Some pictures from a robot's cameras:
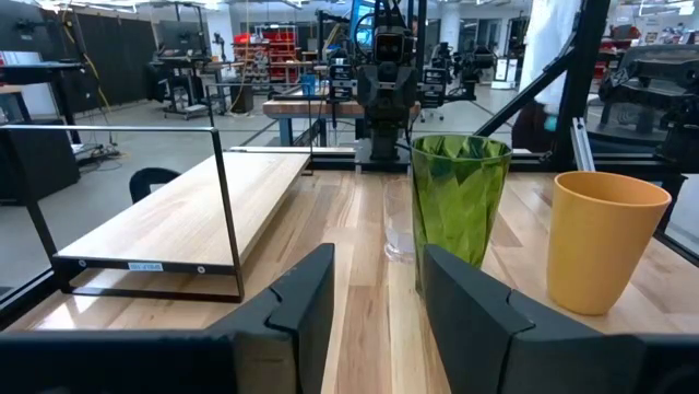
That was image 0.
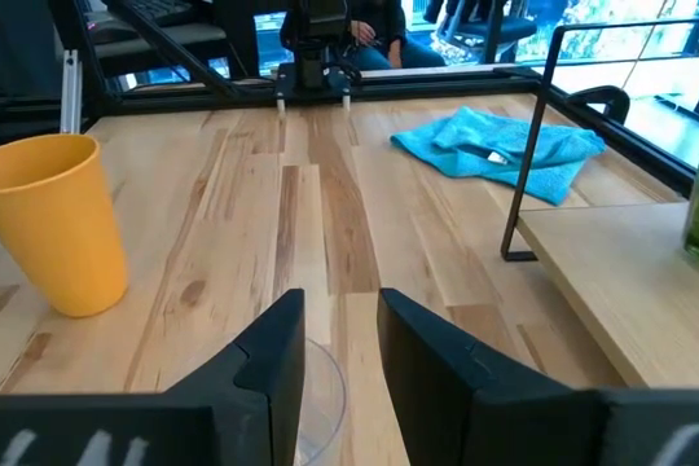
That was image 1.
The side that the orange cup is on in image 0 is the right.
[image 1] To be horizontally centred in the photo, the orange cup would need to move right.
